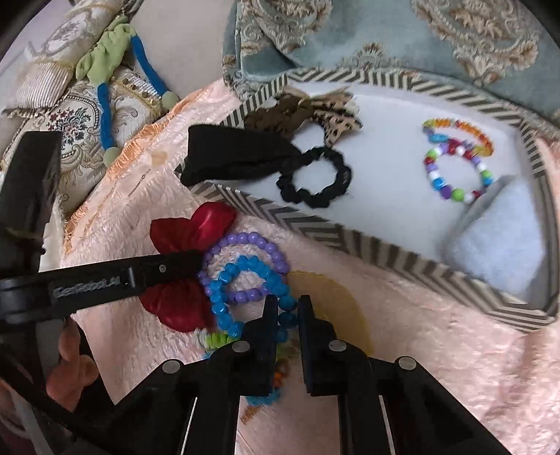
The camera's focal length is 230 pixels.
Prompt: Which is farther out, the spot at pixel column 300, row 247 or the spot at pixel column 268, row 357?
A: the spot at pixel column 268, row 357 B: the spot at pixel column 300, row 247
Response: B

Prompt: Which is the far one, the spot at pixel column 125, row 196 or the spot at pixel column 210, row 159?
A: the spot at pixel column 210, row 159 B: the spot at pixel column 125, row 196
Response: B

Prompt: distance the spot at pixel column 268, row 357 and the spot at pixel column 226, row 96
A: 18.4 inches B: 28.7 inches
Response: A

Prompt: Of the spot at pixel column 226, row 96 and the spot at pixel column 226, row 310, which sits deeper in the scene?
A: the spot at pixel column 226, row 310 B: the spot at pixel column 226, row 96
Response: B

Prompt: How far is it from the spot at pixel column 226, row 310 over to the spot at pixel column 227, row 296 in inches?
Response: 0.6 inches.

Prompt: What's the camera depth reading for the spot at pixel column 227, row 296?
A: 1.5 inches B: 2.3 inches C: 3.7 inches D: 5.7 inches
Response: D

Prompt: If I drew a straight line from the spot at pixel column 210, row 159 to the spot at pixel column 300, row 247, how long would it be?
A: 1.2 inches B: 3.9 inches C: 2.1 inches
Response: B

